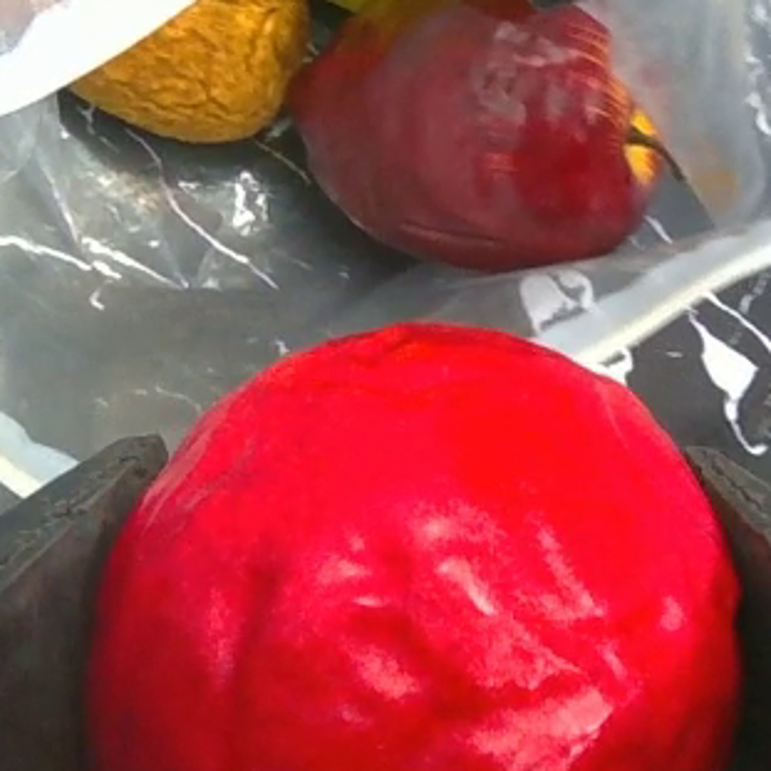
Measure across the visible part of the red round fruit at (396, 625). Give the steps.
True size ≈ 6.4 cm
Opposite edges: (97, 625), (732, 625)
Size in the image = 732 - 97 = 635 px
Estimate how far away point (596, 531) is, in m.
0.101
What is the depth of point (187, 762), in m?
0.096
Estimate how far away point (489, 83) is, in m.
0.220
